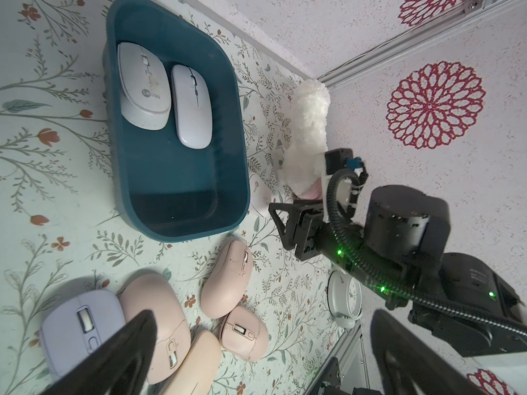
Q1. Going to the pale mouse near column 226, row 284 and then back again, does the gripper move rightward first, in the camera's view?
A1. no

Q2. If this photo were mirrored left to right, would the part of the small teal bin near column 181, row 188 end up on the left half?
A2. no

